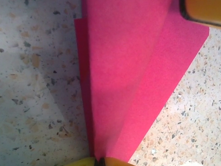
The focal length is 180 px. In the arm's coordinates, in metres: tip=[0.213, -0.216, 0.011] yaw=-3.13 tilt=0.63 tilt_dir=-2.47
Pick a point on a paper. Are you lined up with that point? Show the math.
Paper: at (129, 72)
Where the gripper would land, going straight down: (100, 165)
Error right in the picture ~ 0.019 m
Error up in the picture ~ 0.048 m
Picture right, in the arm's axes = (cos(yaw), sin(yaw)) = (cos(-3.13), sin(-3.13)) = (-1.000, -0.012)
Picture up, in the arm's axes = (-sin(yaw), cos(yaw)) = (0.012, -1.000)
Move = error right * picture right + error up * picture up = 0.019 * (-1.000, -0.012) + 0.048 * (0.012, -1.000) = (-0.018, -0.048) m
Target = tip + move = (0.213, -0.216) + (-0.018, -0.048) = (0.195, -0.264) m
Length of the move = sqrt((-0.018)**2 + (-0.048)**2) = 0.051 m
Lined up (within 0.02 m)? 0.051 >= 0.02, so no
